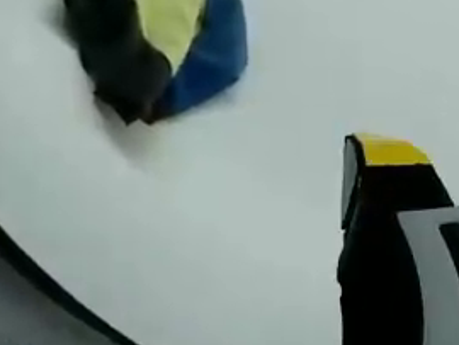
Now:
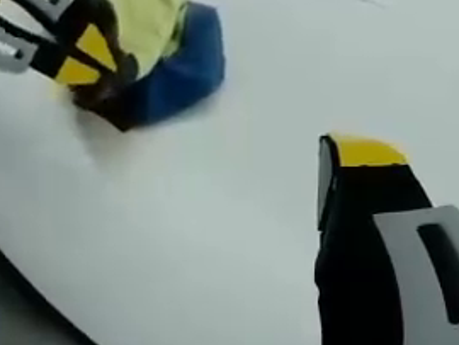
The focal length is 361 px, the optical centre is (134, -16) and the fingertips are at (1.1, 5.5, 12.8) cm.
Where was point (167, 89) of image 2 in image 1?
[191, 77]
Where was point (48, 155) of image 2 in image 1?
[67, 149]
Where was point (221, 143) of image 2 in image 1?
[246, 135]
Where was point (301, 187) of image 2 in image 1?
[323, 183]
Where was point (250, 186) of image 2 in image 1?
[276, 180]
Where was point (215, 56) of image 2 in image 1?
[238, 42]
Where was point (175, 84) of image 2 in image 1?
[199, 72]
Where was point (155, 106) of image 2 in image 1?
[179, 96]
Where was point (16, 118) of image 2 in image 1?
[31, 110]
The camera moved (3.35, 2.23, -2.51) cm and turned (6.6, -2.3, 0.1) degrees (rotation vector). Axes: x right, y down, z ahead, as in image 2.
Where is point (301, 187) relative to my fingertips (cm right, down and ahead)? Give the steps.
Same point in image 1: (323, 183)
Lens distortion: too large to triangulate
Depth by eye ≈ 23.7 cm
Right of the camera ≈ 13.6 cm
Down from the camera ≈ 16.6 cm
From the fingertips = (right, down, depth) − fingertips = (13.6, 16.6, 23.7) − (1.1, 5.5, 12.8) = (12.5, 11.1, 10.9) cm
Between the fingers? no
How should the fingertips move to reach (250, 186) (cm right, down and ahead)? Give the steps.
Same point in image 1: (276, 180)
Lens distortion: too large to triangulate
Depth by eye ≈ 24.5 cm
Right of the camera ≈ 9.3 cm
Down from the camera ≈ 16.1 cm
From the fingertips = (right, down, depth) − fingertips = (9.3, 16.1, 24.5) − (1.1, 5.5, 12.8) = (8.2, 10.6, 11.7) cm
Between the fingers? no
